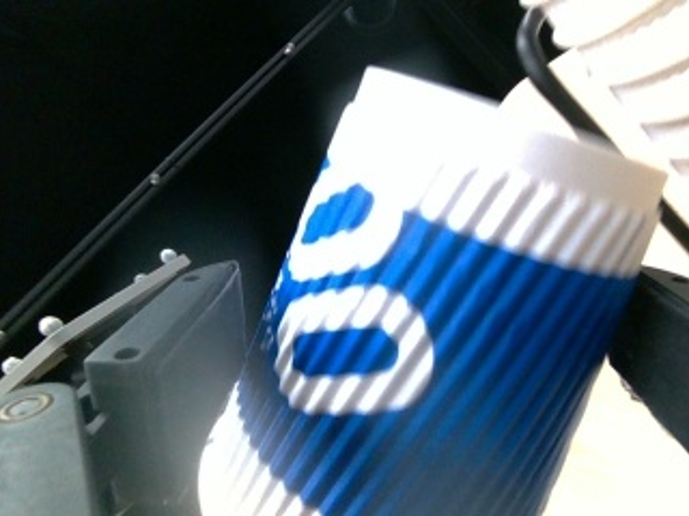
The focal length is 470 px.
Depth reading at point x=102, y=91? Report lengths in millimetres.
1153
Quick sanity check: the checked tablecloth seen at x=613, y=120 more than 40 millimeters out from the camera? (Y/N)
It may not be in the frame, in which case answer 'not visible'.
not visible
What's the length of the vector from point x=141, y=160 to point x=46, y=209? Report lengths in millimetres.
229
